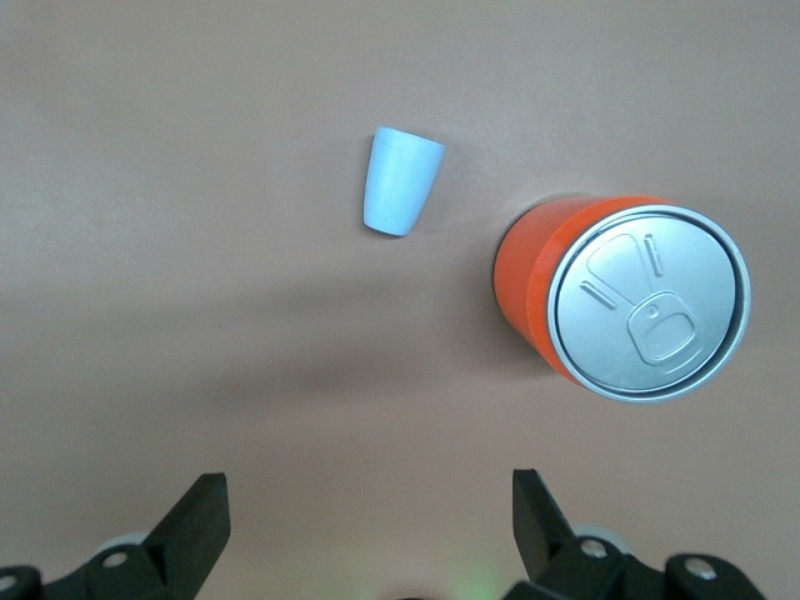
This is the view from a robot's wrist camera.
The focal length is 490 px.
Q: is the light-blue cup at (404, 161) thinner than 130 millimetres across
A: Yes
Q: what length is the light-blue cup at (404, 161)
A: 112 millimetres
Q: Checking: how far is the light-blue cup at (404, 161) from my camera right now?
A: 502 millimetres
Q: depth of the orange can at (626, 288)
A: 387 millimetres
